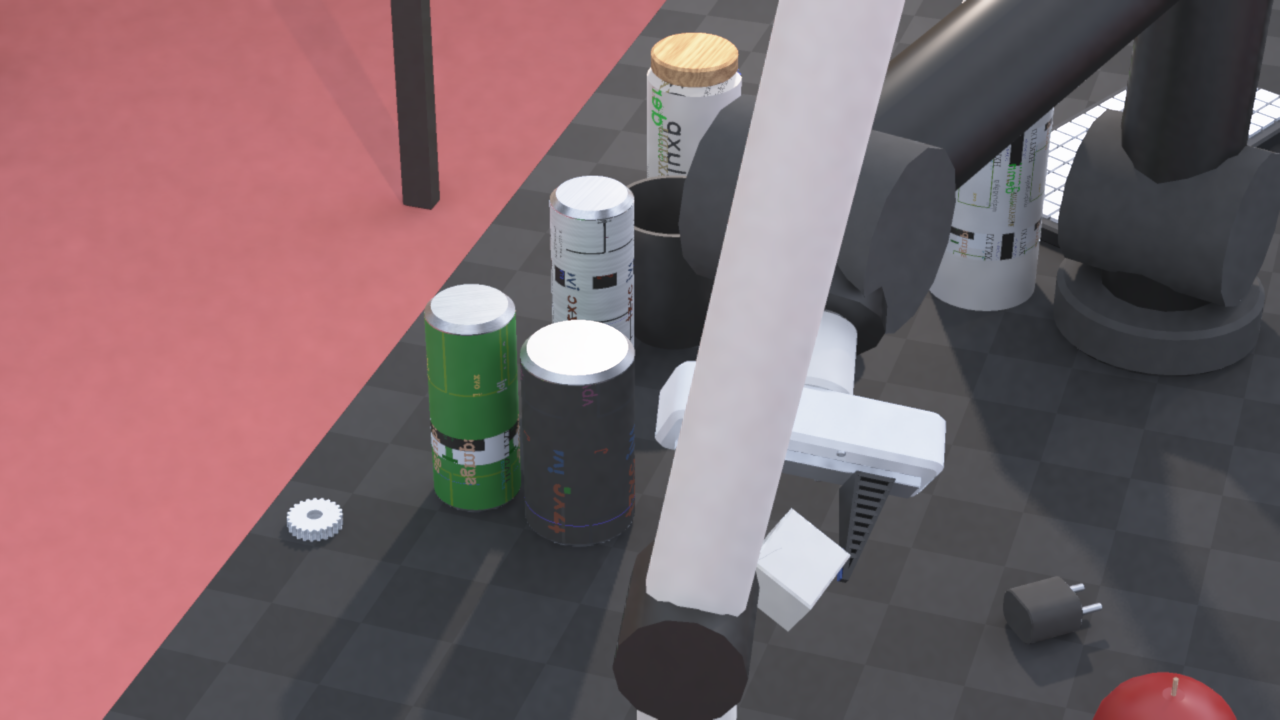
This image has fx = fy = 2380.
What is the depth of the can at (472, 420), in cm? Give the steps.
Physical size ≈ 14.0 cm
Opposite edges: (468, 284), (476, 511)
Apparent size = √((476 − 468)² + (511 − 284)²) = 227 px
Depth = focal length × physical size / apparent size = 2380 × 14.0 / 227 = 146.8 cm
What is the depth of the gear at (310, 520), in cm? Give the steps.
Physical size ≈ 3.3 cm
Opposite edges: (287, 523), (342, 516)
Apparent size = √((342 − 287)² + (523 − 516)²) = 55 px
Depth = focal length × physical size / apparent size = 2380 × 3.3 / 55 = 142.8 cm
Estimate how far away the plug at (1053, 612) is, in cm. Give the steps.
Physical size ≈ 3.3 cm
Opposite edges: (1044, 579), (1059, 635)
Apparent size = √((1059 − 1044)² + (635 − 579)²) = 58 px
Depth = focal length × physical size / apparent size = 2380 × 3.3 / 58 = 135.4 cm
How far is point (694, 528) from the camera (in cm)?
98.6
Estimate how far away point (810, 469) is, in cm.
123.0
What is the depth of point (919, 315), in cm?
163.0
